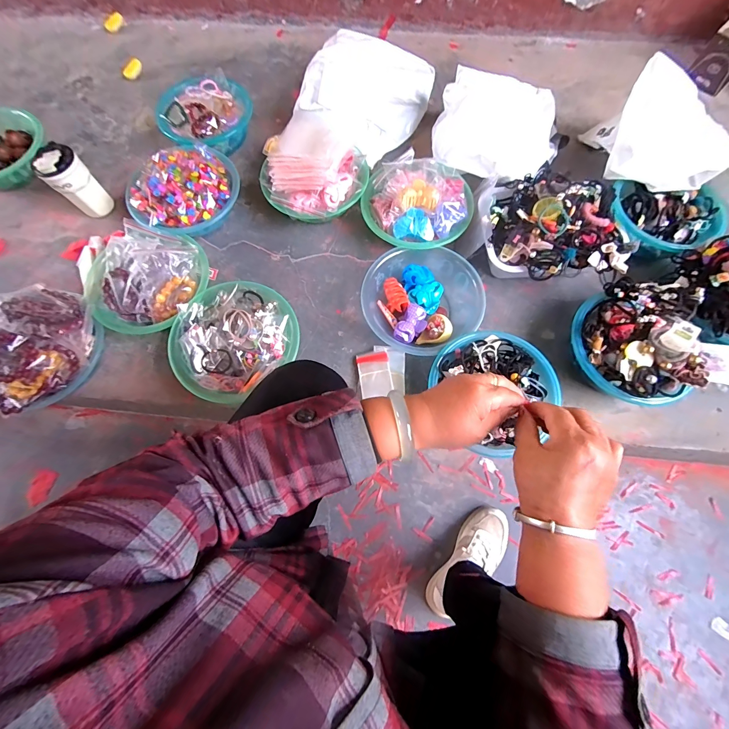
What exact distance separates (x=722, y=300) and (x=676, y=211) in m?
0.231

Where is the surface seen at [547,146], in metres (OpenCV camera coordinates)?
(0.436, -0.519, 0.789)

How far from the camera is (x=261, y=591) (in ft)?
0.840

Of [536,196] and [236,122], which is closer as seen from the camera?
[536,196]

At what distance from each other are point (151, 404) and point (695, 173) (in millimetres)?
1220

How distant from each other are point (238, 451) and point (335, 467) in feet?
0.298

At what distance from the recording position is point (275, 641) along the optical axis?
230mm

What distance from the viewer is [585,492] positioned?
0.265 m

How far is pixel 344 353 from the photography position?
2.277ft

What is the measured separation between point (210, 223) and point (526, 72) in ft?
3.201

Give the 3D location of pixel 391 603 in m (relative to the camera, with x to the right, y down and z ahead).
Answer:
(0.057, 0.512, 0.709)

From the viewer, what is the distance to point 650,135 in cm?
68.0

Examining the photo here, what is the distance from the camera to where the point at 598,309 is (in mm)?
626

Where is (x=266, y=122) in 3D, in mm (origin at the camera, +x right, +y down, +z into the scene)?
(-263, -648, 886)

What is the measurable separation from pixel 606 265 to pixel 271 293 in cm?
65.0

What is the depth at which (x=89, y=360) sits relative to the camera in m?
0.642

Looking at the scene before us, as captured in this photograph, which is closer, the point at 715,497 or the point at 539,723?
the point at 539,723

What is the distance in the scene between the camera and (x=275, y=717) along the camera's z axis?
184 millimetres

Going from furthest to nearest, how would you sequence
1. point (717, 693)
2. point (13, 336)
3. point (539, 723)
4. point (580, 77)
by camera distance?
1. point (580, 77)
2. point (717, 693)
3. point (13, 336)
4. point (539, 723)

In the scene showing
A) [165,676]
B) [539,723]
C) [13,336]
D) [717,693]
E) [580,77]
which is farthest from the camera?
[580,77]

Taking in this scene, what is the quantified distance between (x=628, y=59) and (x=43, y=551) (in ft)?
5.311

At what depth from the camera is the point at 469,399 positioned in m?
0.305

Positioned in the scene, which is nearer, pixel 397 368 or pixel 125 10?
pixel 397 368
